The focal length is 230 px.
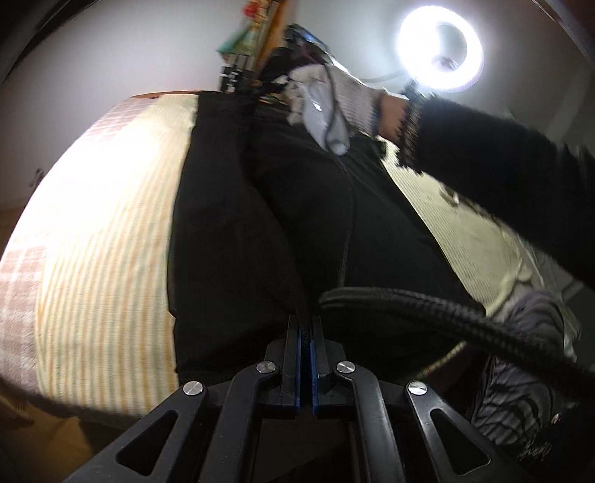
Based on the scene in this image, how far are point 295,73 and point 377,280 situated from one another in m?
0.290

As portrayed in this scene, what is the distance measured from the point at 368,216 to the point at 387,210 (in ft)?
0.149

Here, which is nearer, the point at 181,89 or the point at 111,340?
the point at 111,340

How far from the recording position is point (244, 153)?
0.260 metres

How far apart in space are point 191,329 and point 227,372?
0.119 ft

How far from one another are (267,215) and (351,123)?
0.168 metres

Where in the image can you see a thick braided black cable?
[449,316]

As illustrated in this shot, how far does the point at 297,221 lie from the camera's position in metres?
0.222

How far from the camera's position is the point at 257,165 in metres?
0.258

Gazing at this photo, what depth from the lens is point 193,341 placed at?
0.126m

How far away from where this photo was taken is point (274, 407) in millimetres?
58

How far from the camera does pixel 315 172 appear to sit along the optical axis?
0.916 feet

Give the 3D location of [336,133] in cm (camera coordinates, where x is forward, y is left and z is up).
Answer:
(26.7, -4.8, 13.6)

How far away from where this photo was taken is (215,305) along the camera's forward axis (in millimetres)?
145

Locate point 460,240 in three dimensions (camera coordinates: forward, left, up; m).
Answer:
(0.332, -0.281, 0.006)

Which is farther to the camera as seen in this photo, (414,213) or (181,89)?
(181,89)

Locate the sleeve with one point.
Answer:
(499,160)

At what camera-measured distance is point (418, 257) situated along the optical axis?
254 mm

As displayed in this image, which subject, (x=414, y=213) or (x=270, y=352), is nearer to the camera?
(x=270, y=352)
